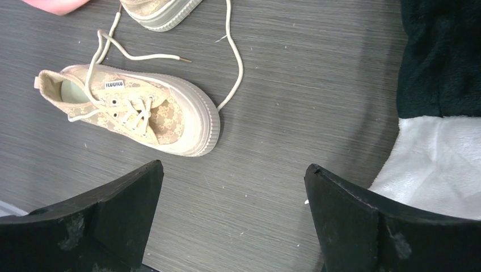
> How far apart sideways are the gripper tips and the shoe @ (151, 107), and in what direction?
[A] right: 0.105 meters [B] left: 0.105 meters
[B]
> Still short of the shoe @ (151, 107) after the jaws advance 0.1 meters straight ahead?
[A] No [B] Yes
[B]
